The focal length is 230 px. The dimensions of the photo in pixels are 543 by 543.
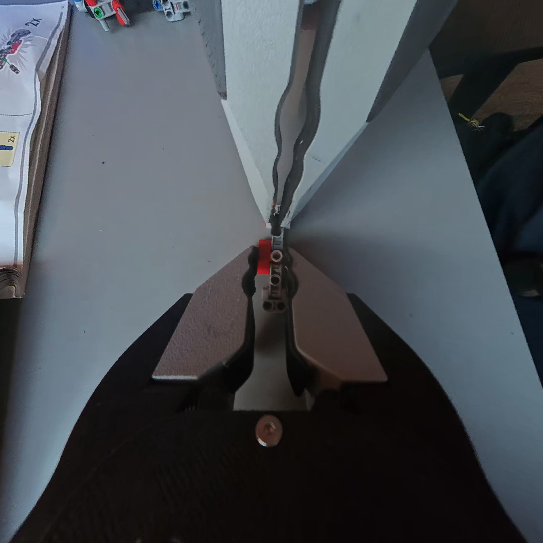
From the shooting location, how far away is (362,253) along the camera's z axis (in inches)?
6.07

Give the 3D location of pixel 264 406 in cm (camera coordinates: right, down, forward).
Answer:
(-0.4, 7.9, 13.3)

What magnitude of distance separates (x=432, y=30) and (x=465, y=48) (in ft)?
0.817

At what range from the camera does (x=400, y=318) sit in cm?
14.4

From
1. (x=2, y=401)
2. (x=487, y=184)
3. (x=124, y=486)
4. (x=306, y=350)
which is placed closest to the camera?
(x=124, y=486)

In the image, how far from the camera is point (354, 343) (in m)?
0.074

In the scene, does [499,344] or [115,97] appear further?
[115,97]

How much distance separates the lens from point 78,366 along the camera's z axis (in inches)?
5.47

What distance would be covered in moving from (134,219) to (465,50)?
0.351 m

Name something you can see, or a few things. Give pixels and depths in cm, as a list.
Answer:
- grey desk [123, 182]: 16.9 cm
- grey perforated beam [275, 282]: 14.6 cm
- red block [264, 260]: 14.7 cm

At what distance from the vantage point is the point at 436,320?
0.469ft

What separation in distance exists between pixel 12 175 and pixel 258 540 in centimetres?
24.4

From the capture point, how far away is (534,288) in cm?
17.5

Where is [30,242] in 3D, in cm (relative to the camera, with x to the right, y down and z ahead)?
(-16.6, -2.0, 15.6)

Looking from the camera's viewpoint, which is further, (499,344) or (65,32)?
(65,32)

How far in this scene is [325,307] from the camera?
89mm

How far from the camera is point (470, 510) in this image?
4.0cm

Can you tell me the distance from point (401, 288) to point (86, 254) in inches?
8.37
